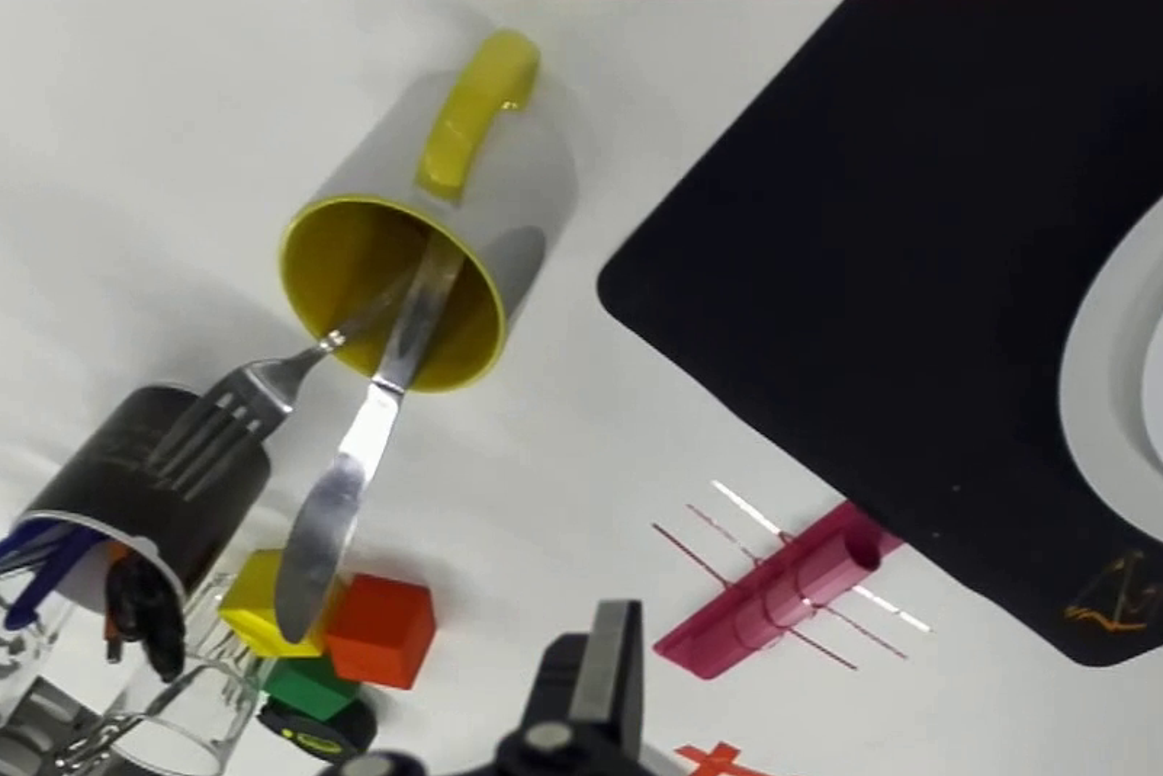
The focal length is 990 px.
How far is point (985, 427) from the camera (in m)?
0.46
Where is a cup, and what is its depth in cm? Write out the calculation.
Location: (455, 172)
Endpoints: (352, 151), (545, 253)
Size in the image = √((545 − 352)² + (253 − 151)²) = 218 px
Actual size ≈ 7.4 cm
Depth = focal length × actual size / size in the image = 990 × 7.4 / 218 = 33.6 cm
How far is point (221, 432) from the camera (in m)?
0.54
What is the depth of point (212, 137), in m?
0.42
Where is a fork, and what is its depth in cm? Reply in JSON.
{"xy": [196, 455], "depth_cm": 52.9}
